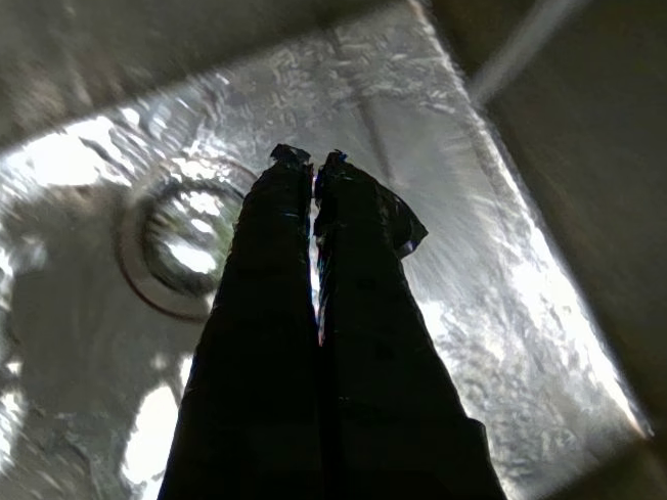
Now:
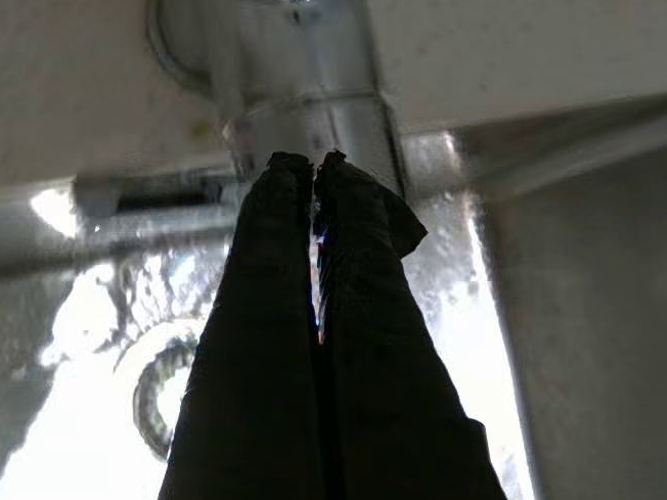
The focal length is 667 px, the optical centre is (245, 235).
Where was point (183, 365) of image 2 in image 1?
[177, 201]
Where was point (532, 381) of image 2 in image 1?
[515, 143]
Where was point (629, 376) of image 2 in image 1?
[587, 81]
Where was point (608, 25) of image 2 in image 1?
out of view
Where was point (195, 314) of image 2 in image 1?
[183, 157]
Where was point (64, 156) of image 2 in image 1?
out of view
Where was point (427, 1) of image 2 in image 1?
out of view
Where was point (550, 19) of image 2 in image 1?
out of view
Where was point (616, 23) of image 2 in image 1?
out of view
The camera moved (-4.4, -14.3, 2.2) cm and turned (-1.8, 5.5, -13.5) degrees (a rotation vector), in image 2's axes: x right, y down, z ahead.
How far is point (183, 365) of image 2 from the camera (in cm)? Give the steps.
Same point in image 1: (177, 201)
Lens distortion: small
With the camera's turn undone = (177, 201) rotated by (1.8, -5.5, 13.5) degrees = (124, 157)
Disparity in y = 157 - 365 = -208 px
Pixels from centre = 157 - 235 = -78 px
Depth = (focal length * move down - pixels from centre * move ahead) / disparity = (667 * (-14.3) - (-78) * 2.2) / (-208) = (-9538.1 - (-171.6)) / (-208) = -9366.5 / (-208) = 45.0 cm
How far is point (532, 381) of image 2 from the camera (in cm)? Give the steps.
Same point in image 1: (515, 143)
Lens distortion: small
With the camera's turn undone = (515, 143) rotated by (1.8, -5.5, 13.5) degrees = (460, 182)
Disparity in y = 182 - 381 = -199 px
Pixels from centre = 182 - 235 = -53 px
Depth = (focal length * move down - pixels from centre * move ahead) / disparity = (667 * (-14.3) - (-53) * 2.2) / (-199) = (-9538.1 - (-116.6)) / (-199) = -9421.5 / (-199) = 47.3 cm
